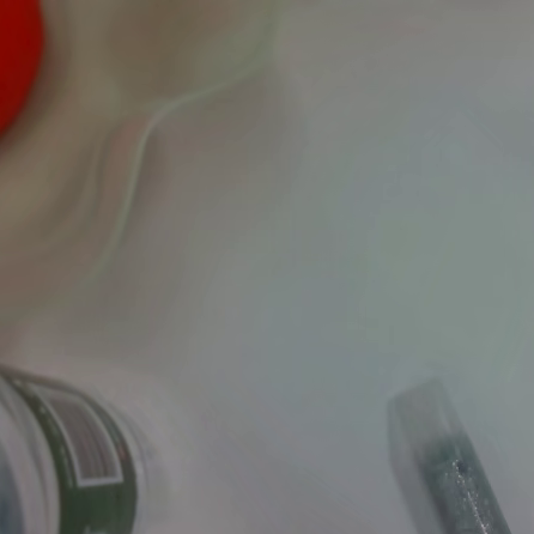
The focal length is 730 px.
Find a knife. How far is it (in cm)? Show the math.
Pixel: (457, 490)
Edge pixels: (408, 507), (485, 474)
Span in pixels = √((485 - 408)² + (507 - 474)²) = 84 px
Actual span ≈ 2.3 cm
Distance from the camera = focal length · actual span / span in pixels = 730 · 2.3 / 84 = 20.0 cm
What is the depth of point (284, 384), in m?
0.20
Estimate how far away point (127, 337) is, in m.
0.20
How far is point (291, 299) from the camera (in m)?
0.21
